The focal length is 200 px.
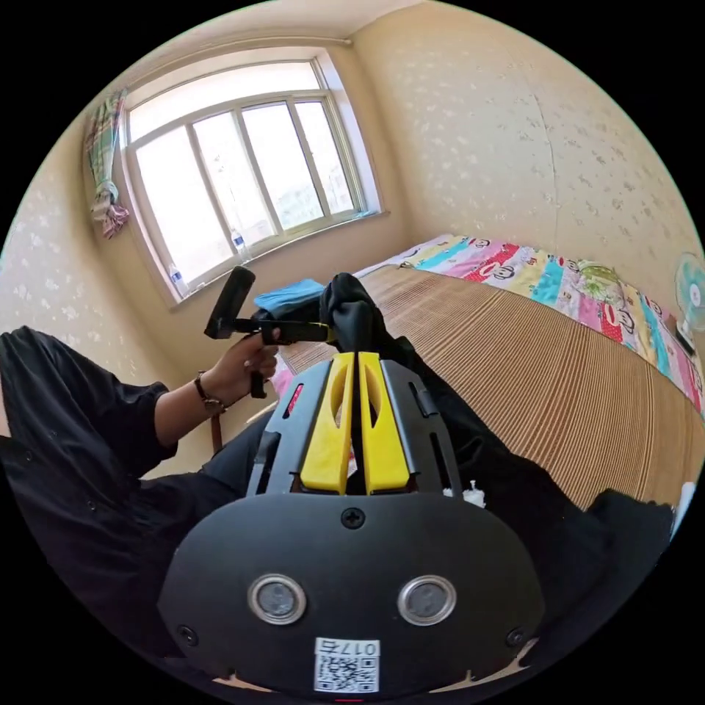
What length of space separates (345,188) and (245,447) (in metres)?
2.285

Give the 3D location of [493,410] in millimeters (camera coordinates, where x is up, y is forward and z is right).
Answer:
(-120, 414, 340)

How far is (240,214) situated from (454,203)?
5.870ft

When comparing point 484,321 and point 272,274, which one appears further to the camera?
point 272,274

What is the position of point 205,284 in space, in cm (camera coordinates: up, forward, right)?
(55.9, 122.0, -106.7)

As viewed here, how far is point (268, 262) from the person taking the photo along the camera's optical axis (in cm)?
139.6

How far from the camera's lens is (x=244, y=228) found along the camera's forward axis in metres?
1.329

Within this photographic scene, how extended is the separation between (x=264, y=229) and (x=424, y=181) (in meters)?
1.508

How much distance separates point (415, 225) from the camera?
1.801 metres

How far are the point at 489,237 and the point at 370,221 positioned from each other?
106.1 cm

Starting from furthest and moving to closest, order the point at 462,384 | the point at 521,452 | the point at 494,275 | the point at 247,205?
the point at 247,205, the point at 494,275, the point at 462,384, the point at 521,452

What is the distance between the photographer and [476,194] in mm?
1114

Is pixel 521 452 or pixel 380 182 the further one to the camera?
pixel 380 182

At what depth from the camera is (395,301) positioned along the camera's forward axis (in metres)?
0.913

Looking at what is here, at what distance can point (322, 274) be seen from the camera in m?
1.649

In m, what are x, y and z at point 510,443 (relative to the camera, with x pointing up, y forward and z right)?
(-0.180, 0.344, 0.347)

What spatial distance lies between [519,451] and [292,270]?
67.59 inches

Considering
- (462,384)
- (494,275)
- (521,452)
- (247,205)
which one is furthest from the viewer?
(247,205)

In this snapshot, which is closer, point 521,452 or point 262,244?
point 521,452

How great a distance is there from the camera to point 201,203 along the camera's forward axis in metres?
1.030

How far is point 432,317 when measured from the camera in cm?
75.2

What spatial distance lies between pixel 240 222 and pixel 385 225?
1.316 meters

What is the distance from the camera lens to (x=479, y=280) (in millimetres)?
869
